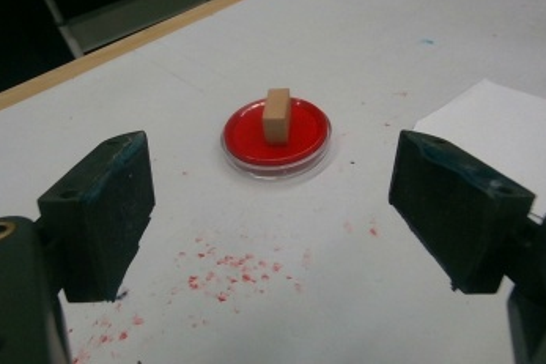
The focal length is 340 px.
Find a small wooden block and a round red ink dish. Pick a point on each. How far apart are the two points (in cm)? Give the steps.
Small wooden block: pixel (276, 115), depth ≈ 22.3 cm
Round red ink dish: pixel (268, 161), depth ≈ 22.8 cm
Offset across the image ≈ 3.0 cm
Depth offset = 22.8 - 22.3 = 0.5 cm
Total distance = sqrt(offset across the image^2 + depth offset^2) = sqrt(3.0^2 + 0.5^2) = 3.0 cm
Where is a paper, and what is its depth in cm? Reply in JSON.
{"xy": [520, 131], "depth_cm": 23.3}
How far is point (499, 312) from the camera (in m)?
0.16
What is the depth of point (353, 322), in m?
0.16
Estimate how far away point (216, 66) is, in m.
0.36
